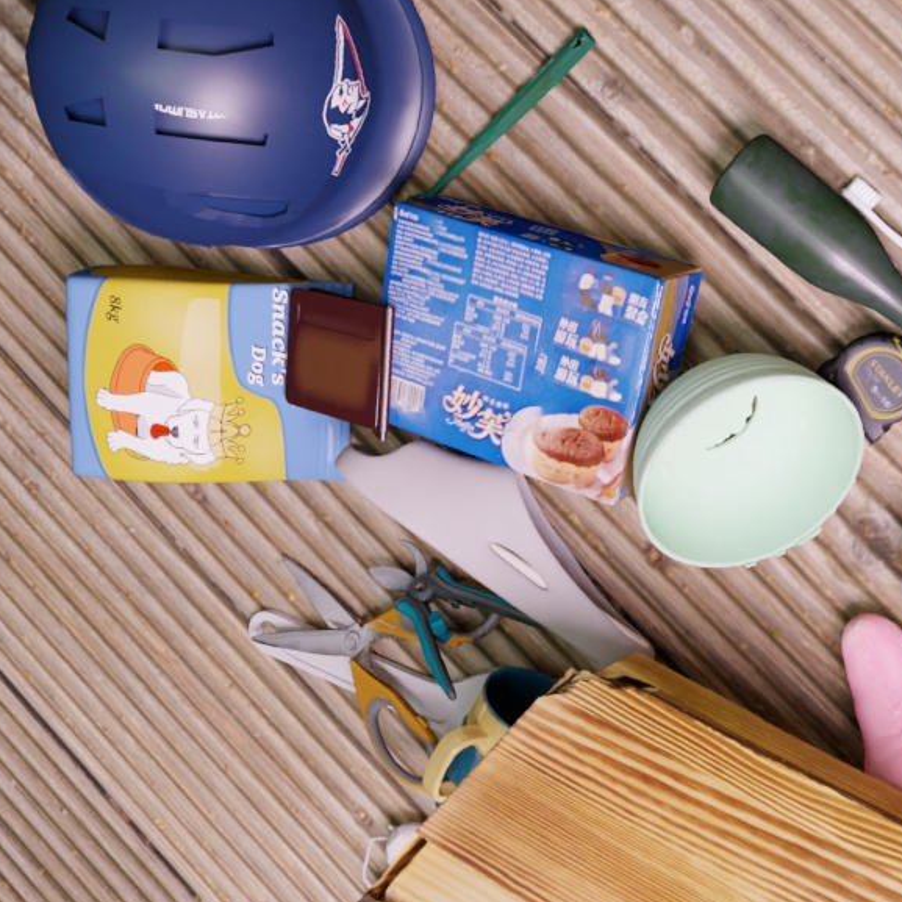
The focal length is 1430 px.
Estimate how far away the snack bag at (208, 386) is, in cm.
108.6
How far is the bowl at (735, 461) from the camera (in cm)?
92.1
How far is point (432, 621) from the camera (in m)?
1.04
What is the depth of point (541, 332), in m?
0.94
